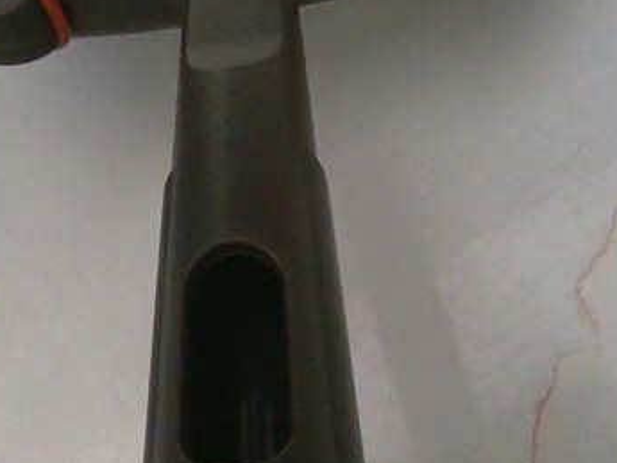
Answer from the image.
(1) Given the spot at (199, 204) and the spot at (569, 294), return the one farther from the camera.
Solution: The spot at (569, 294).
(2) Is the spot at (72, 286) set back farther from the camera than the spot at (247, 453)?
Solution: Yes.
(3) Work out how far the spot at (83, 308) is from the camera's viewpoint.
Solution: 18.2 centimeters.
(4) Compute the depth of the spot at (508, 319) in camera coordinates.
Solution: 14.9 centimeters.
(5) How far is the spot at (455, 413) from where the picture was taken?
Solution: 14.7 centimeters.
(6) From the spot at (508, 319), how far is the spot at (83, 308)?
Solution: 10.7 centimeters.
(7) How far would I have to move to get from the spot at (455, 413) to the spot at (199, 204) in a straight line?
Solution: 8.3 centimeters.
